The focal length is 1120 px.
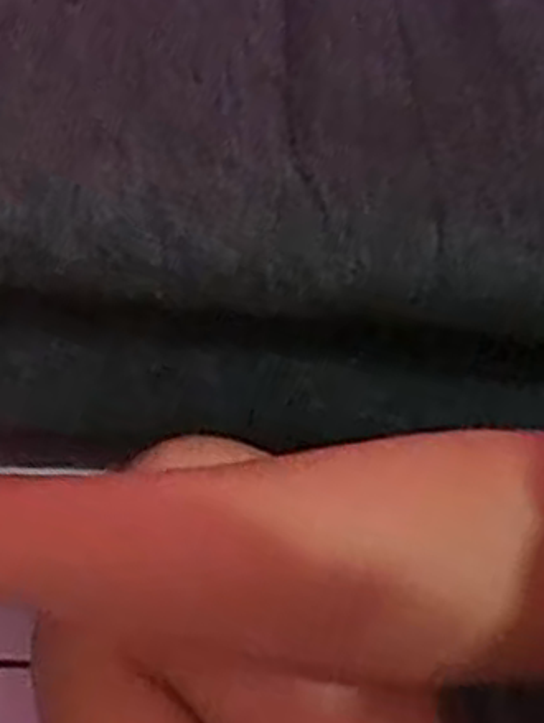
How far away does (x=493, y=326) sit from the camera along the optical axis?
51.9cm

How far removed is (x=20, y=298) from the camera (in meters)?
0.504

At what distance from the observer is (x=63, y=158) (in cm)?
49.4

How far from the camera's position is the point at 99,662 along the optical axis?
18.44 inches

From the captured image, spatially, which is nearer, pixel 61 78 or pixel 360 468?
pixel 360 468

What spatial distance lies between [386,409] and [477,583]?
0.214 m

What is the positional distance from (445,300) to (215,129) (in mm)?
129

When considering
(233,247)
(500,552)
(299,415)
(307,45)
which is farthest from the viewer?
(299,415)

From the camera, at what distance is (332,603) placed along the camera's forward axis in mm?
404

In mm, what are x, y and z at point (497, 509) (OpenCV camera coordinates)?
(78, 51, 399)

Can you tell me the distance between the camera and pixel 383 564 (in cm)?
39.7

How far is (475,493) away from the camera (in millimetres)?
404

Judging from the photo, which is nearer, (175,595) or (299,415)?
(175,595)

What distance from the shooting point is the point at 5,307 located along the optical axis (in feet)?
1.685

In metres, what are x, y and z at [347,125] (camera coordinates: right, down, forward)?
(0.034, -0.108, 0.511)

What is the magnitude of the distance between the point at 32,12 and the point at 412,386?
0.893 ft

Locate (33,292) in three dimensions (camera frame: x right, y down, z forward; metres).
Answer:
(-0.108, -0.031, 0.499)

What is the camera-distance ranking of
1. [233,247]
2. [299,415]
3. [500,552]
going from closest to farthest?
[500,552], [233,247], [299,415]

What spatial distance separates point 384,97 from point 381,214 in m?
0.069

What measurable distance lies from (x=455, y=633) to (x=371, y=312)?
15.8 centimetres

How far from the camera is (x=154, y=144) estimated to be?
0.500m

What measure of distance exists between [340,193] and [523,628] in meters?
0.200

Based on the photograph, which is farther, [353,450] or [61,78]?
[61,78]
